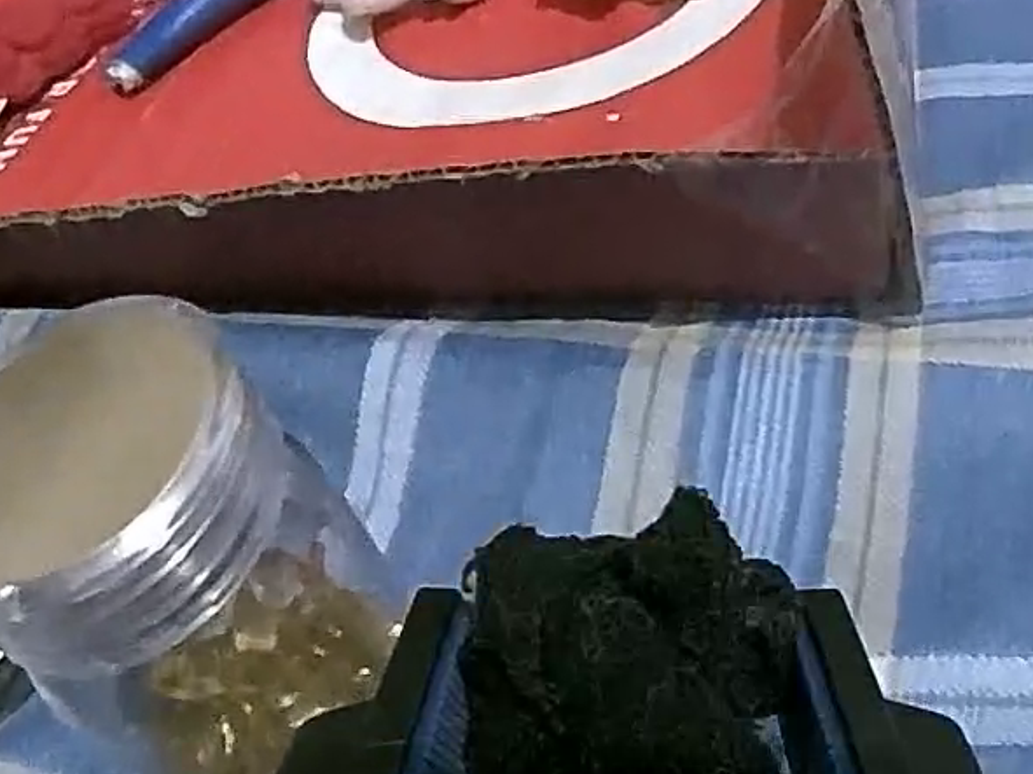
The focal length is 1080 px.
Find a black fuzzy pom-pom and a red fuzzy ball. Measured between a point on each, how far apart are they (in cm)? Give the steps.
Black fuzzy pom-pom: at (619, 682), depth: about 9.5 cm
Red fuzzy ball: at (37, 28), depth: about 32.0 cm
Gap in the image plane: about 24.3 cm
Depth gap = 32.0 - 9.5 = 22.5 cm
Straight-line distance = sqrt(gap in the image plane^2 + depth gap^2) = sqrt(24.3^2 + 22.5^2) = 33.1 cm
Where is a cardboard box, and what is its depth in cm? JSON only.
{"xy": [455, 264], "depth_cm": 19.0}
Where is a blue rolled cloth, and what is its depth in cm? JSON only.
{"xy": [210, 2], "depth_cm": 31.3}
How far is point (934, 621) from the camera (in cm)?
14.5
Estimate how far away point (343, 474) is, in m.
0.186
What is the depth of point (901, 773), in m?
0.083
